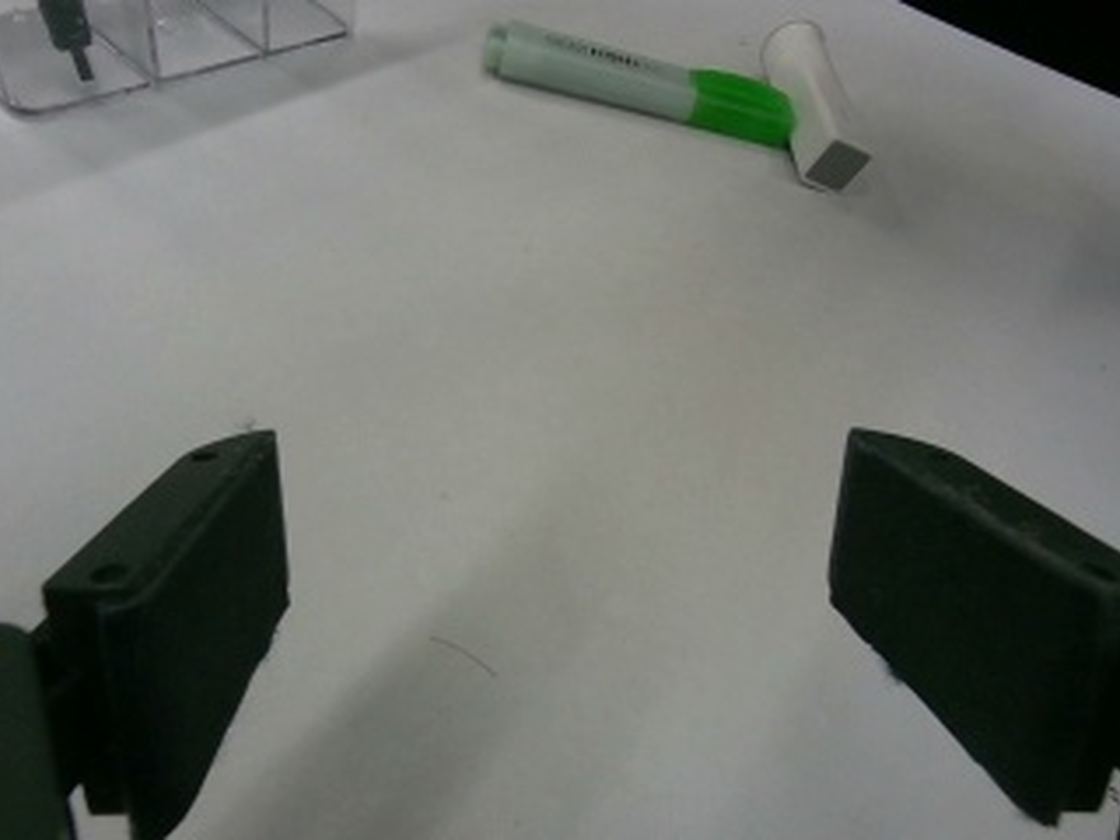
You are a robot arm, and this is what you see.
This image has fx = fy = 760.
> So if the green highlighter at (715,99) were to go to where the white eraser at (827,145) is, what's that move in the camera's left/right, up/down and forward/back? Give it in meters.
0.035 metres right, then 0.024 metres down, then 0.018 metres back
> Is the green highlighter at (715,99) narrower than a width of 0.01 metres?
no
